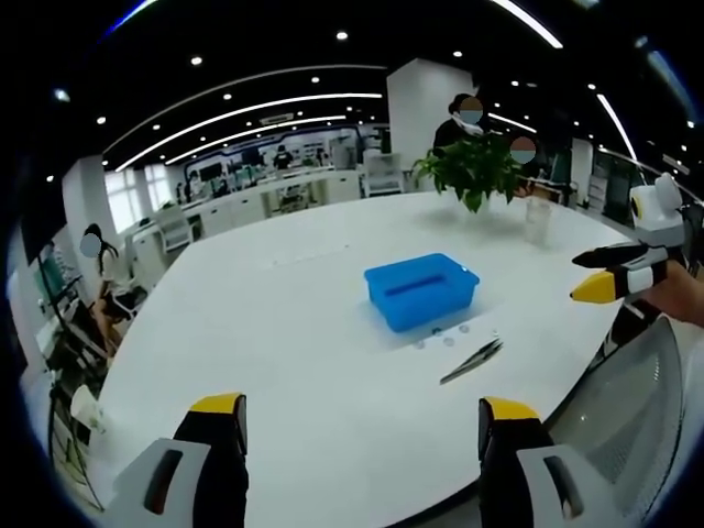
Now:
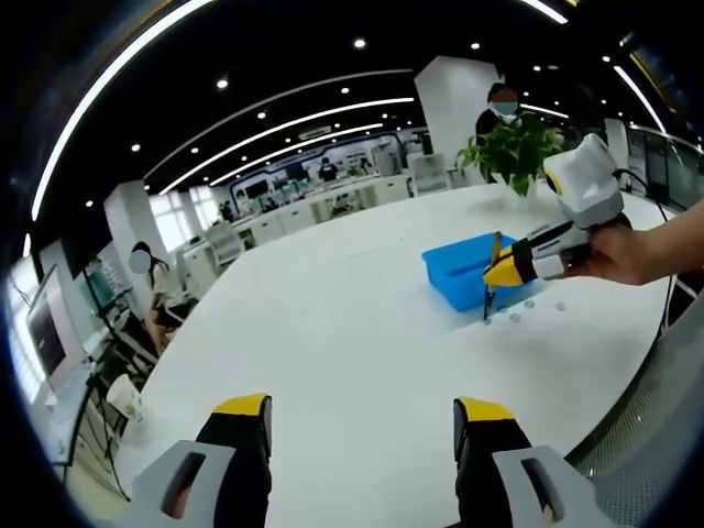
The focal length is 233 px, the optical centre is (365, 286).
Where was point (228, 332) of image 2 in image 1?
[177, 337]
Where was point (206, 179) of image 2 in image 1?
[162, 158]
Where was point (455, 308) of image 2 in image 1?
[392, 328]
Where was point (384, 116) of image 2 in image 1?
[349, 108]
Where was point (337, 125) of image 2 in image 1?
[300, 113]
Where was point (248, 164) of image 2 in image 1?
[205, 145]
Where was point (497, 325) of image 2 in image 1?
[431, 348]
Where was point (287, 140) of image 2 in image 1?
[248, 123]
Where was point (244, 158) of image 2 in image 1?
[203, 139]
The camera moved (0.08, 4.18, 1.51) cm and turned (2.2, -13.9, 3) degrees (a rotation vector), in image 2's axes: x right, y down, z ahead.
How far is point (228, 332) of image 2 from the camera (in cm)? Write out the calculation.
Same point in image 1: (177, 337)
Lens distortion: too large to triangulate
Estimated depth ≈ 41.9 cm
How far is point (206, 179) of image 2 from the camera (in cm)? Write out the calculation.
Same point in image 1: (162, 158)
Lens distortion: too large to triangulate
Estimated depth ≈ 423.6 cm
